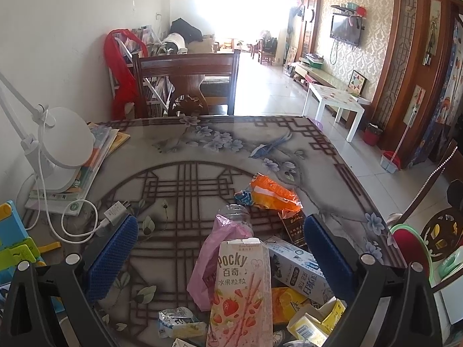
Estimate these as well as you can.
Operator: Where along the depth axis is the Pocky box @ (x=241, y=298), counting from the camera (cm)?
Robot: 20.3
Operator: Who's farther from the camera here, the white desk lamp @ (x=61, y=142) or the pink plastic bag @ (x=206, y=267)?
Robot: white desk lamp
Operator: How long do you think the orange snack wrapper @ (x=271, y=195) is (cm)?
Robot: 10.6
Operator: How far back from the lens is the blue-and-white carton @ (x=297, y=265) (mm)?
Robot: 235
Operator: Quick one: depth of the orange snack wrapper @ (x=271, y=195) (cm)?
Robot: 36.0
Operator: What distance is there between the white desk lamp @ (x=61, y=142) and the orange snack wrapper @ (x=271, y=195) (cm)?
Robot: 46.3
